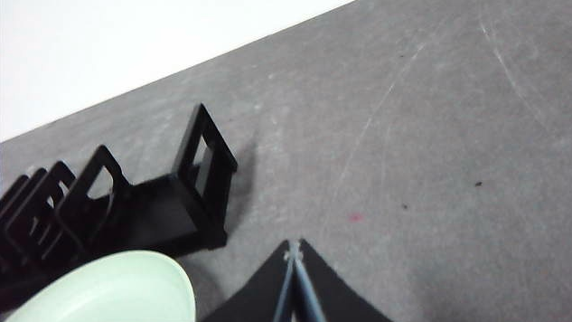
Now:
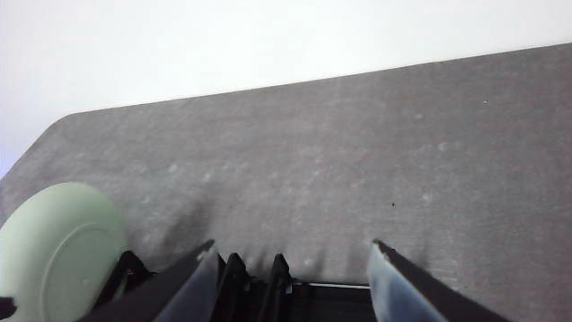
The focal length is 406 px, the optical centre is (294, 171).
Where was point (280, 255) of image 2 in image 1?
[103, 146]
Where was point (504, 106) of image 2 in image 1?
[317, 41]
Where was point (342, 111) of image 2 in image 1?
[192, 84]
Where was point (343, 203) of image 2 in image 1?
hidden
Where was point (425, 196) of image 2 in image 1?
[256, 108]
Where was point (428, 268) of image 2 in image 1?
[257, 146]
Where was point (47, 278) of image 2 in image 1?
out of view
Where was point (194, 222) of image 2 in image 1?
hidden
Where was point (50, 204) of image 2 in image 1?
out of view
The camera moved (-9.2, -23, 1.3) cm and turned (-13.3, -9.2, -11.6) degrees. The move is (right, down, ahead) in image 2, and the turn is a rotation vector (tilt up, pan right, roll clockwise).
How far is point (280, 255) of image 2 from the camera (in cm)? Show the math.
Match in image 1: (103, 146)
Lens distortion: small
Corrected for the turn = (103, 146) rotated by (13.3, 9.2, 11.6) degrees = (188, 21)
Parallax in y = 21 − 255 = -234 px
Pixels from centre = 21 − 171 = -150 px
Depth = (focal length × move down − pixels from centre × move ahead) ÷ parallax = (406 × (-23) − (-150) × 1.3) ÷ (-234) = (-9338 − (-195)) ÷ (-234) = -9143 ÷ (-234) = 39.1 cm
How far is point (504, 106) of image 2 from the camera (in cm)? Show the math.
Match in image 1: (317, 41)
Lens distortion: small
Corrected for the turn = (317, 41) rotated by (13.3, 9.2, 11.6) degrees = (430, -63)
Parallax in y = -63 − 106 = -169 px
Pixels from centre = -63 − 171 = -234 px
Depth = (focal length × move down − pixels from centre × move ahead) ÷ parallax = (406 × (-23) − (-234) × 1.3) ÷ (-169) = (-9338 − (-304.2)) ÷ (-169) = -9033.8 ÷ (-169) = 53.5 cm
